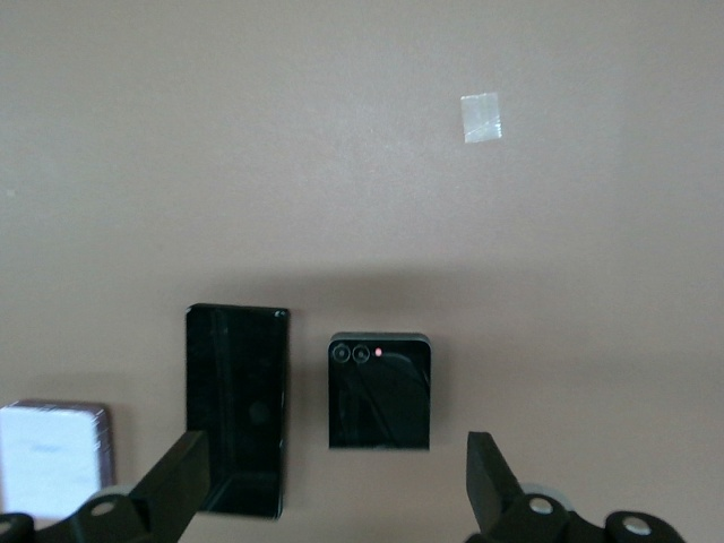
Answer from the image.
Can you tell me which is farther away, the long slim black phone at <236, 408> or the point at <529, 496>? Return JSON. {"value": "long slim black phone at <236, 408>"}
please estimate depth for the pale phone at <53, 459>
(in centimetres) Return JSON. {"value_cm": 31.5}
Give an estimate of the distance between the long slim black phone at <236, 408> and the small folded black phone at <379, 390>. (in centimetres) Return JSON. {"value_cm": 10.4}
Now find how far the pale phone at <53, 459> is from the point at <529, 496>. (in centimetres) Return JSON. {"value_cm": 34.7}
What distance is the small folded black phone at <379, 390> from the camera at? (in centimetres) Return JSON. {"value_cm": 29.9}
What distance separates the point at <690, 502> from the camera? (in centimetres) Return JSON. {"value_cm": 32.3}
